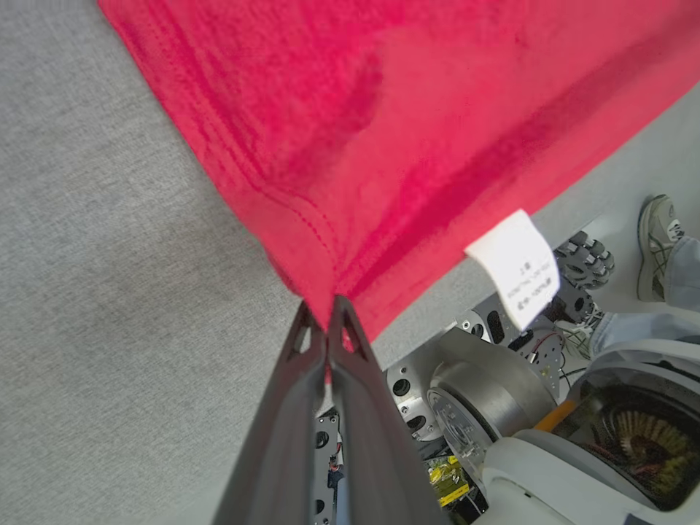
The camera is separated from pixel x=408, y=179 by 172 millimetres.
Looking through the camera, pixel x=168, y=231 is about 144 millimetres away.
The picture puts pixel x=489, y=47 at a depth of 178 millimetres.
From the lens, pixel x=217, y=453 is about 184 millimetres away.
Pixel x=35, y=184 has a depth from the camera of 122 millimetres.
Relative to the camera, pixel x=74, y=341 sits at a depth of 141 millimetres.
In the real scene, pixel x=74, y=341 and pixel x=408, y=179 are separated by 162 millimetres, point to point.
